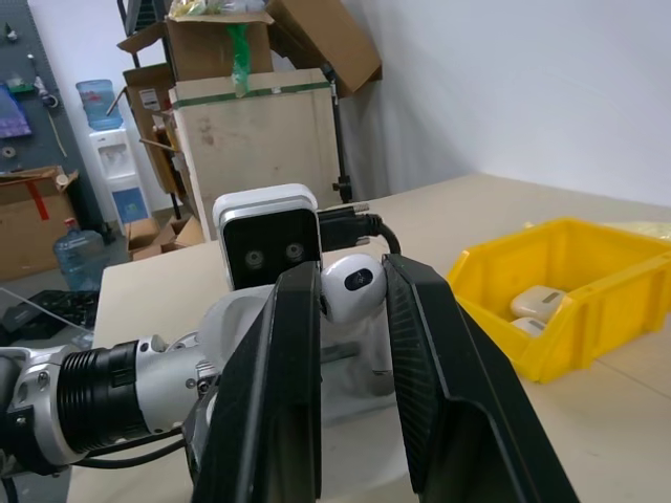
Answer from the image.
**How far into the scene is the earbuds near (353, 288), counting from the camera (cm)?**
Around 9.6 centimeters.

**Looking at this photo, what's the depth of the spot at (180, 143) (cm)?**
117.3 centimeters, roughly.

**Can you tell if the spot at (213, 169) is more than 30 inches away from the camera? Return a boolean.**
True

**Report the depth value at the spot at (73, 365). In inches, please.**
Around 8.9 inches.

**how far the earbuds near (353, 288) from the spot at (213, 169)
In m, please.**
It's about 1.077 meters.

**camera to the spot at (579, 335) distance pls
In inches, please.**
I'd estimate 12.5 inches.

